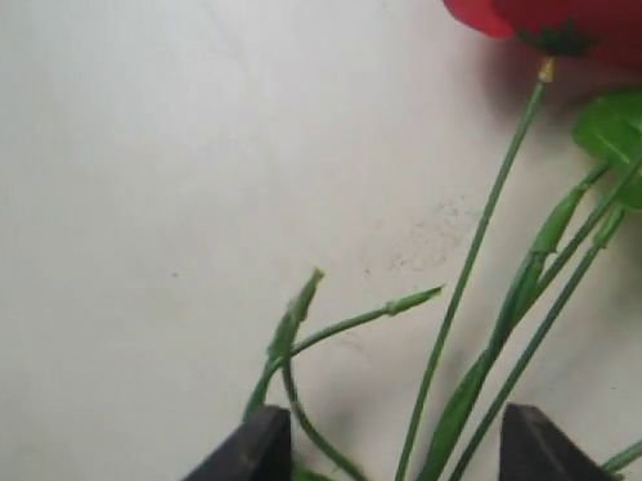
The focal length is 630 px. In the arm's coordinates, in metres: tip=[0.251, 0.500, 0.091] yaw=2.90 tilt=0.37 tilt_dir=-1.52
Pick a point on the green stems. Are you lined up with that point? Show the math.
Green stems: at (461, 386)
Where the gripper would land: (425, 373)
Gap right in the picture ≈ 0.012 m
Gap up in the picture ≈ -0.003 m
Picture right, in the arm's axes = (cos(yaw), sin(yaw)) = (cos(2.90), sin(2.90)) = (-0.971, 0.239)
Picture up, in the arm's axes = (-sin(yaw), cos(yaw)) = (-0.239, -0.971)
Move = gap right × picture right + gap up × picture up = 0.012 × (-0.971, 0.239) + (-0.003) × (-0.239, -0.971) = (-0.011, 0.006) m
Target = tip + move = (0.251, 0.500) + (-0.011, 0.006) = (0.240, 0.506) m
Length of the move = √((-0.011)² + 0.006²) = 0.013 m
Lined up (within 0.02 m)? 0.013 < 0.02, so yes
